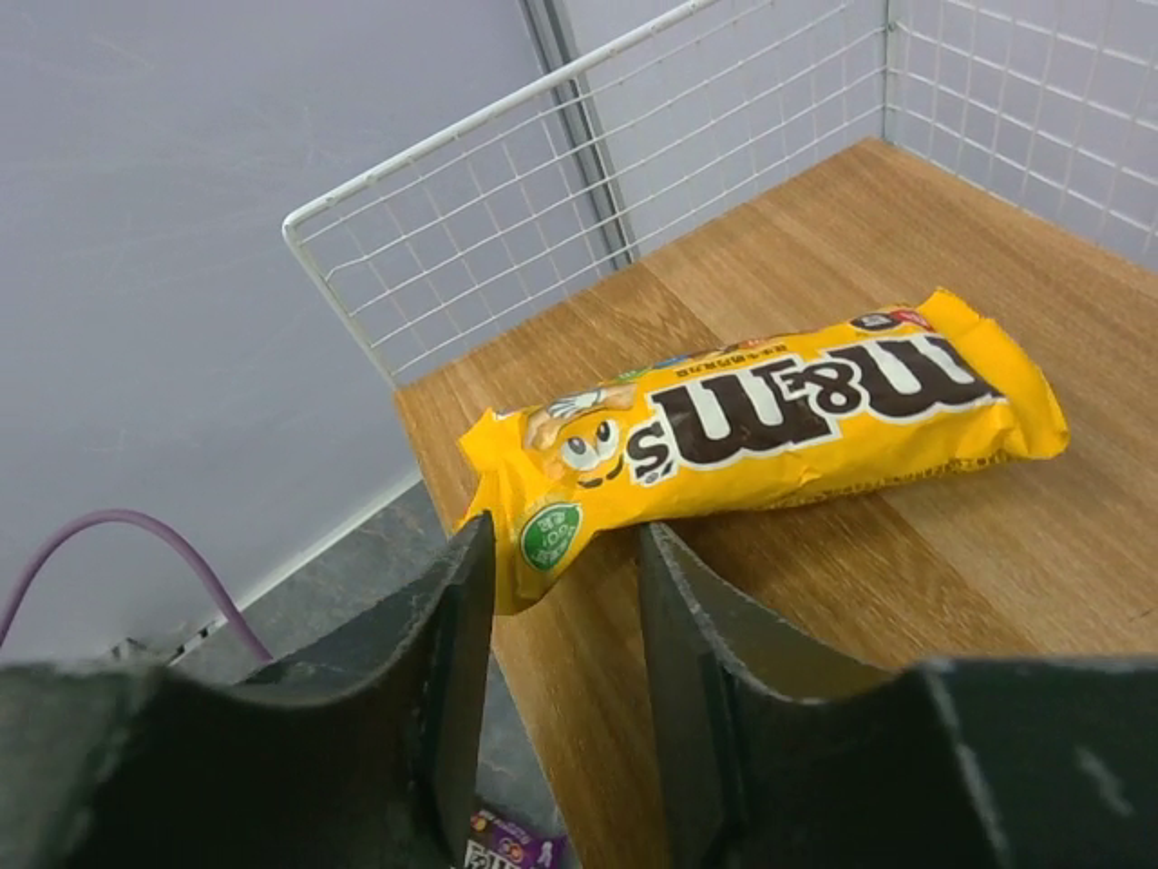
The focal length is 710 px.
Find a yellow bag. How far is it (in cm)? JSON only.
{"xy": [891, 397], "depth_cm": 14.0}
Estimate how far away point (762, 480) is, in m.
0.14
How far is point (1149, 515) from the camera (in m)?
0.14
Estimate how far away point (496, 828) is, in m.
0.52
